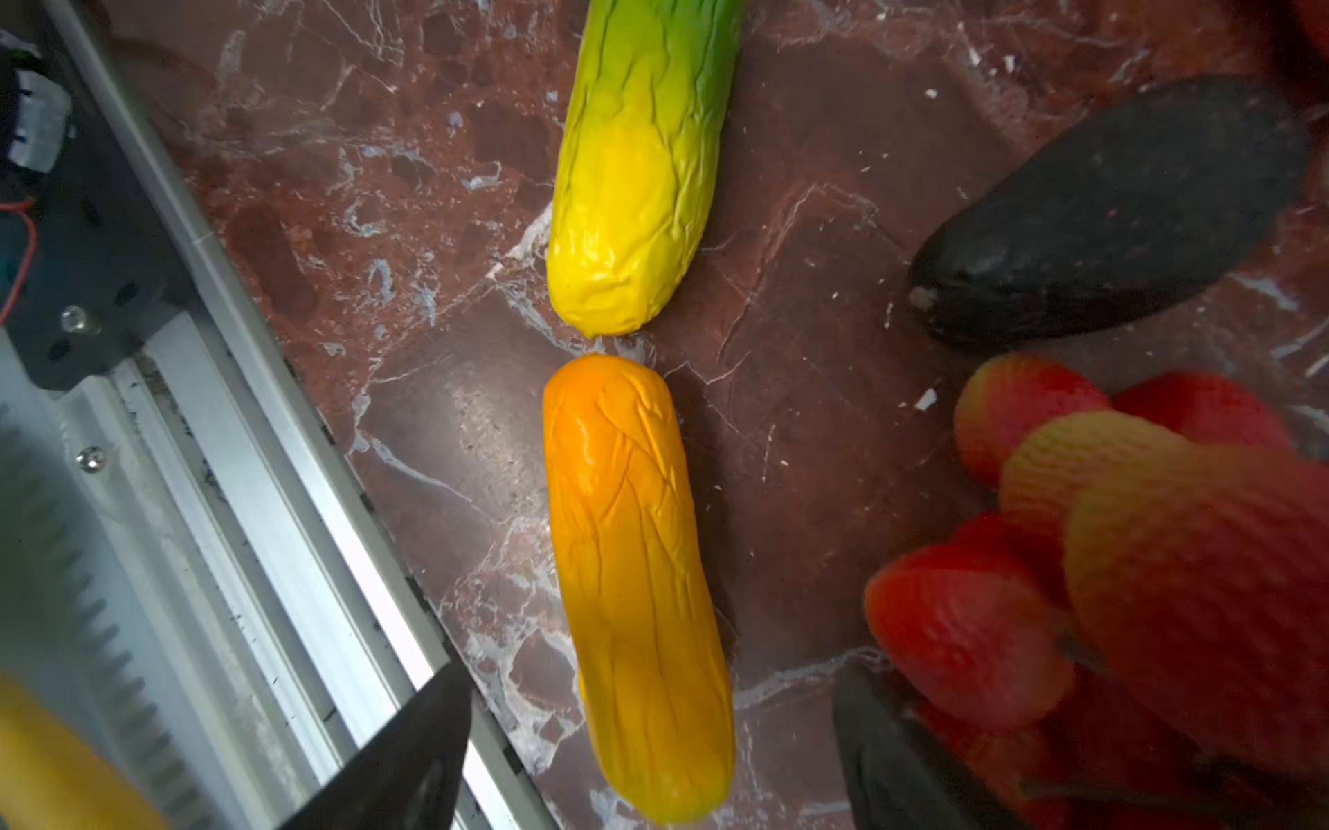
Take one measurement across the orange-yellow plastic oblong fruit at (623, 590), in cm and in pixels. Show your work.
Real span ≈ 4.0 cm
Edges: (564, 603), (703, 575)
Span in the image = √((703 - 564)² + (603 - 575)²) = 142 px
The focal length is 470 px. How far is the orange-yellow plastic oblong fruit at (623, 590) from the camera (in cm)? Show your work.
Depth = focal length · real span / span in the image = 470 · 4.0 / 142 = 13.2 cm
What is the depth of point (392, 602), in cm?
17.3
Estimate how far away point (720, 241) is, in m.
0.165
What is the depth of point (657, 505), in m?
0.127
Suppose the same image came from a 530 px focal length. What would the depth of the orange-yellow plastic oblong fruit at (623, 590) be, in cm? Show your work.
Depth = focal length · real span / span in the image = 530 · 4.0 / 142 = 14.9 cm
